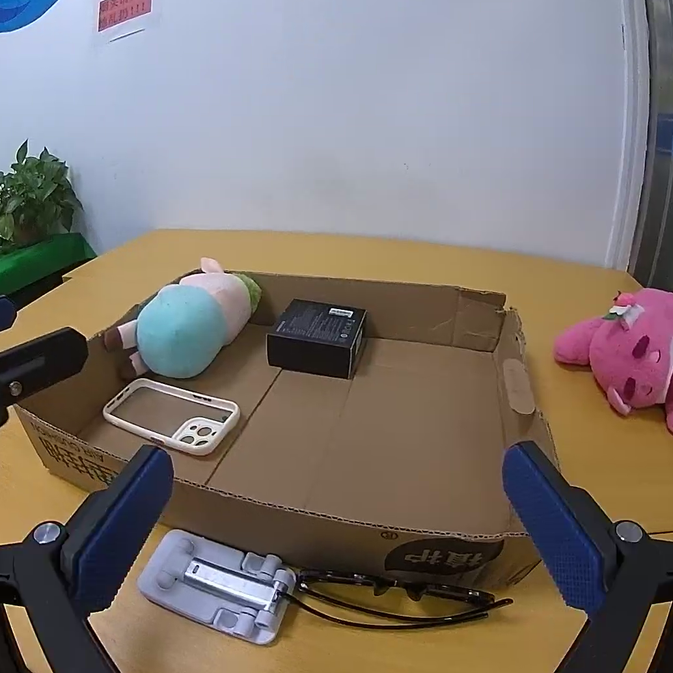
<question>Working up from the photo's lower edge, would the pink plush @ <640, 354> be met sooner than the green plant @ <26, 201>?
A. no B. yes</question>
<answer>B</answer>
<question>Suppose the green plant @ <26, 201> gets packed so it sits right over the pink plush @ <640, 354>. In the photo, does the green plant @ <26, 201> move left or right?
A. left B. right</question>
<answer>B</answer>
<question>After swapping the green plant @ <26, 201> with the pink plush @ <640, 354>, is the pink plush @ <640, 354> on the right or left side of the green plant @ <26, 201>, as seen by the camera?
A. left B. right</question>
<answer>A</answer>
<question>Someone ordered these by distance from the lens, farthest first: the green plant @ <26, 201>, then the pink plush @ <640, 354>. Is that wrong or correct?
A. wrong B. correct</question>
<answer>B</answer>
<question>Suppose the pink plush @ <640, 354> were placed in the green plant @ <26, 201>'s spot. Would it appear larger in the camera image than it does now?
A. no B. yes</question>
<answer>A</answer>
